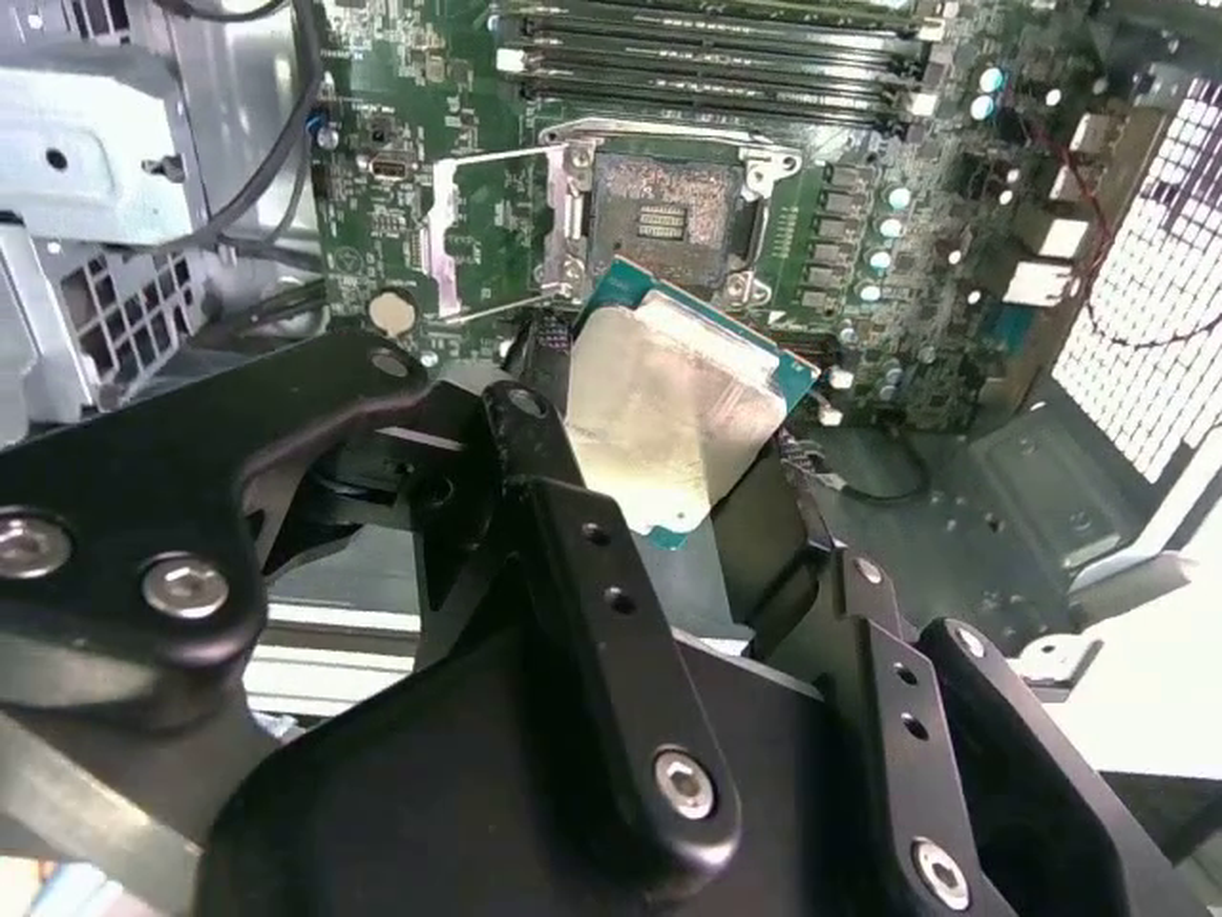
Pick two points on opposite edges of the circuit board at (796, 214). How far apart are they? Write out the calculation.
True size ≈ 29.9 cm
Opposite edges: (319, 214), (1079, 214)
Size in pixels = 1079 - 319 = 760 px
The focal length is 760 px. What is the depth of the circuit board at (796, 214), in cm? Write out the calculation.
Distance from the camera = focal length · true size / size in pixels = 760 · 29.9 / 760 = 29.9 cm
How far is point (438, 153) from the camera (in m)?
0.30
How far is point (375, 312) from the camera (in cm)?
33.2
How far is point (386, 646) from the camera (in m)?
0.24
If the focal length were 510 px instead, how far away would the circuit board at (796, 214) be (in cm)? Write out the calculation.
Distance from the camera = focal length · true size / size in pixels = 510 · 29.9 / 760 = 20.1 cm
